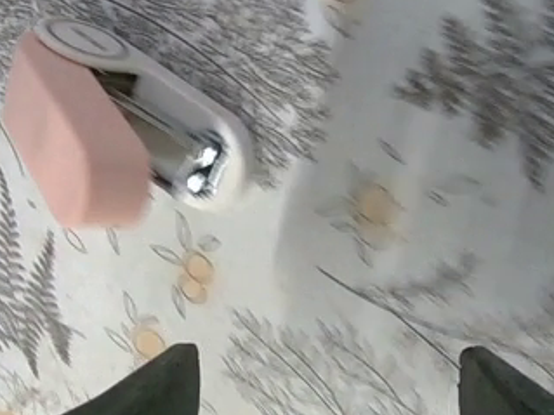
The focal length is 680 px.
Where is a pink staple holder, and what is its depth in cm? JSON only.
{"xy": [103, 122], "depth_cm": 15.0}
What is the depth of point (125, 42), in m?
0.18
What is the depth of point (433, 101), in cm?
15.8
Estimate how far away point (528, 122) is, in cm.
15.0
